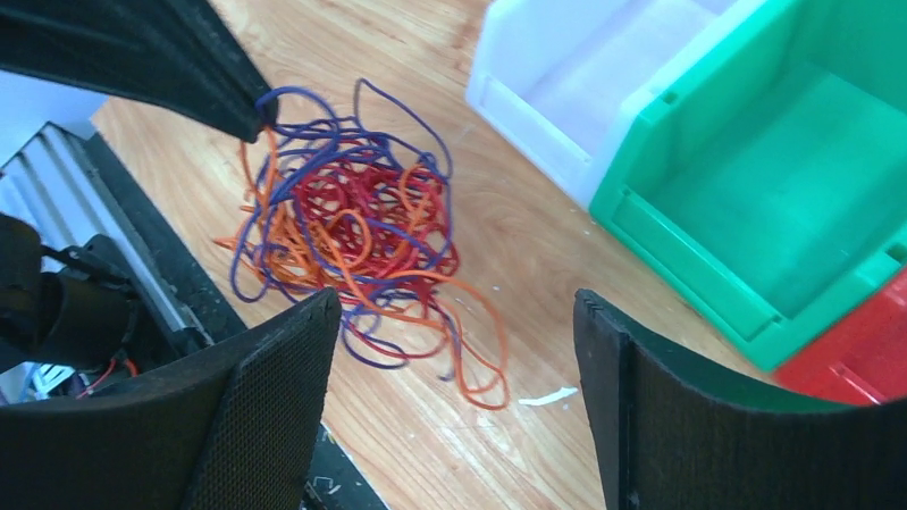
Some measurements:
Operator: Tell me how far the end effector's fingertips are from the red plastic bin at column 887, row 354. (Unit: m) Just the number.
Robot: 0.23
Operator: Which way is the white bin at column 596, row 33 from the gripper, left or right?
Robot: right
Operator: What's the forward offset of the white bin at column 596, row 33 from the fingertips along the tool axis? (Unit: m) Just the number.
Robot: 0.26
